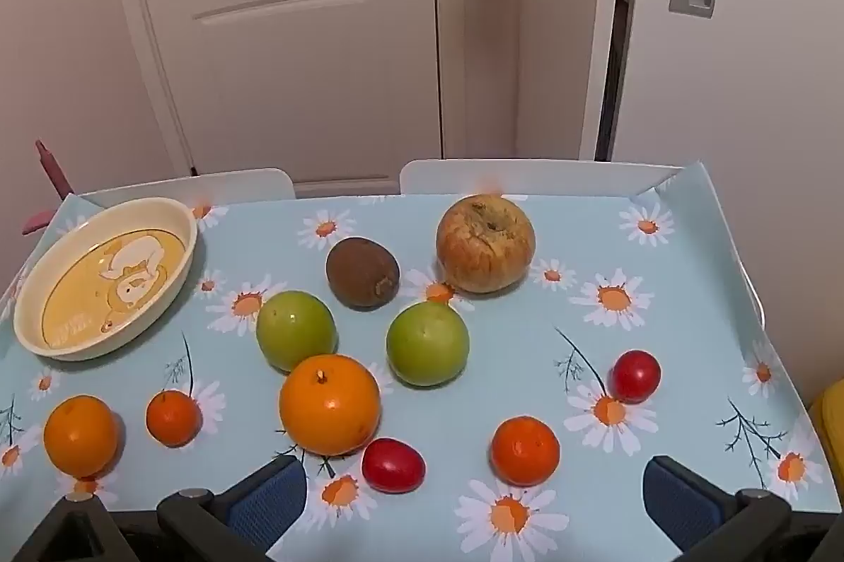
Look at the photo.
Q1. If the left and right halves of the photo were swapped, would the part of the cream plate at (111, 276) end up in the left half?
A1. No.

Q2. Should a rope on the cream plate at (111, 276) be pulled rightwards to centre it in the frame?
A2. Yes.

